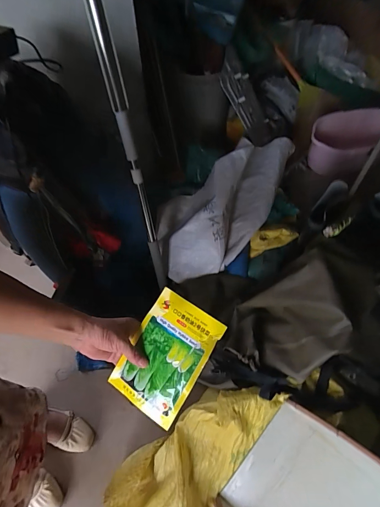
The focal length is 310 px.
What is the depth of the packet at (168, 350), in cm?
50.2
